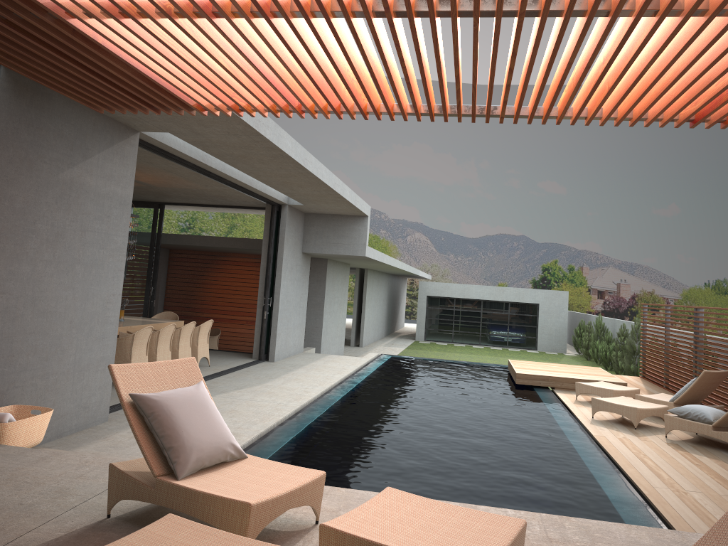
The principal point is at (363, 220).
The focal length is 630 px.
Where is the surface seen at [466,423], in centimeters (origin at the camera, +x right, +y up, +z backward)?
(134, -265, -821)

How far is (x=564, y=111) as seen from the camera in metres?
4.67

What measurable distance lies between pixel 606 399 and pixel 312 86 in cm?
703

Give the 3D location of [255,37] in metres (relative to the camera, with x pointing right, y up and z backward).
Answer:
(-0.66, 1.11, -3.83)

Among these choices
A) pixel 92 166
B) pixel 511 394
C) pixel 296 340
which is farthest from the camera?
pixel 296 340

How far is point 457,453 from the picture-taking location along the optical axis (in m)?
6.63

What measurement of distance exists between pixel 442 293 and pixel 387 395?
19808 mm

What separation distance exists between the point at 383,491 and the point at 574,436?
533cm

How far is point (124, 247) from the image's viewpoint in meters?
7.07

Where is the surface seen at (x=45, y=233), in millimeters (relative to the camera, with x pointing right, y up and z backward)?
(-2918, -122, -5763)

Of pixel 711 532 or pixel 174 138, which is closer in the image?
pixel 711 532

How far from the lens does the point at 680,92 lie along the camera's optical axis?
4083mm

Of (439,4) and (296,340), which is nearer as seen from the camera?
(439,4)

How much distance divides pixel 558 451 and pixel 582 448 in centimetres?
44

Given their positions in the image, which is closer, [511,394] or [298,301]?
[511,394]

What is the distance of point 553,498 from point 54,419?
466 centimetres

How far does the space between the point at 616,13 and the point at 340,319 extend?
664 inches

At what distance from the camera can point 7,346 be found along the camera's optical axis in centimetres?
535

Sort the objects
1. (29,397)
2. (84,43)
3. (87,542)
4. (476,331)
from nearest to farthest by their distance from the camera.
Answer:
1. (87,542)
2. (84,43)
3. (29,397)
4. (476,331)

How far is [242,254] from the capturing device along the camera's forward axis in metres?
18.0

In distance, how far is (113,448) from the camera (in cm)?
591

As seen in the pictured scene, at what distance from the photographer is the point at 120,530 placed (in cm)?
335

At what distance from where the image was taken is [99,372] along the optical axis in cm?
673
